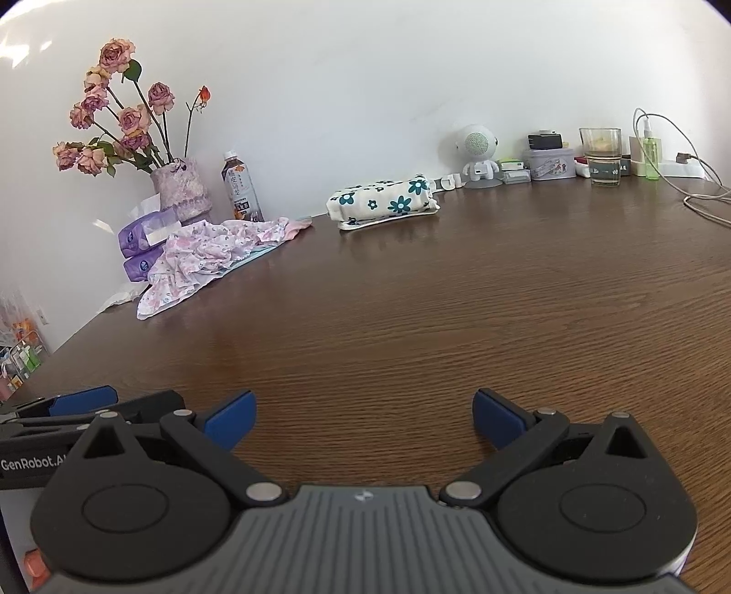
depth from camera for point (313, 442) Around 16.5 cm.
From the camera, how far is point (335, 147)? Around 70.0 cm.
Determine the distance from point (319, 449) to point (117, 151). Around 85.0 cm.
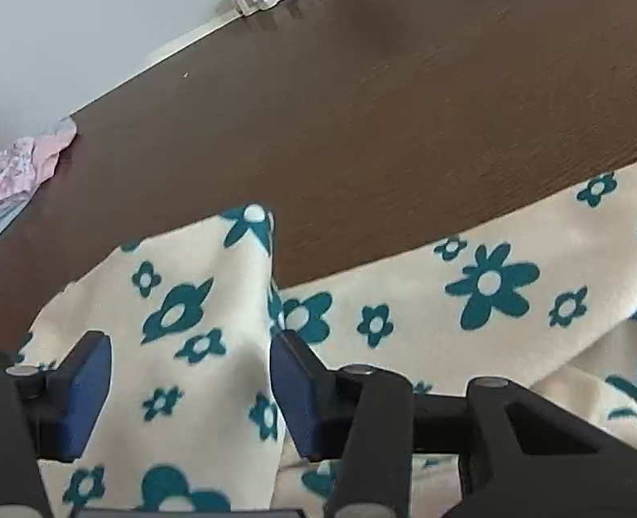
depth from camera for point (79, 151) Around 54.5 cm.
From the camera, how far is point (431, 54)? Around 37.0 cm.
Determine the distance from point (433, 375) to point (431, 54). Around 25.6 cm.
